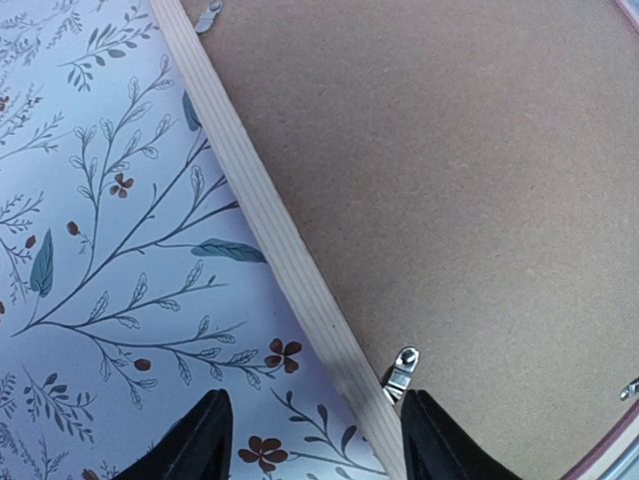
**Tell me the sideways distance I'd have to cover to line up with the metal clip at (395, 382). Use a full sentence.**
Centering the tool tip on the metal clip at (395, 382) calls for a sideways translation of 31 millimeters right.

**How much reach is still needed along the approach axis to get level with the metal clip at (395, 382)? Use a full sentence.**
The approach depth from the fingertips to the metal clip at (395, 382) is about 24 millimeters.

